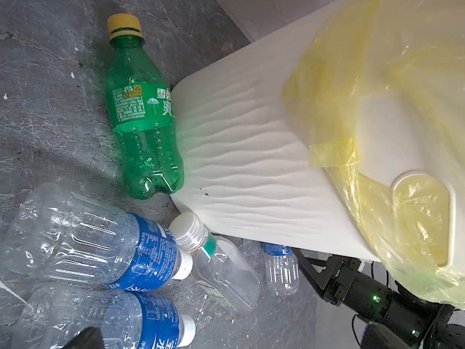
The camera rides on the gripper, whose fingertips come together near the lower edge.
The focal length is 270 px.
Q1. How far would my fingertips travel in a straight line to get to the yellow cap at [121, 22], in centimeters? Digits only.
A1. 26.9

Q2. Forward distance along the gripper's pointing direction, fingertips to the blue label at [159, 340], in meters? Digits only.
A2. 0.098

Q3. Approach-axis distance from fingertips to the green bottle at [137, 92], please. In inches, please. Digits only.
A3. 7.5

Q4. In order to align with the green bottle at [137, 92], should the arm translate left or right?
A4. left

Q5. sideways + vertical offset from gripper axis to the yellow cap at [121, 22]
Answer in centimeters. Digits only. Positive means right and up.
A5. [-10.1, 10.6]

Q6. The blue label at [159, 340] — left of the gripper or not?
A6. yes

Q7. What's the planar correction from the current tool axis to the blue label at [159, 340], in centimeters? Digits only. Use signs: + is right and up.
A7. [-6.6, -13.2]

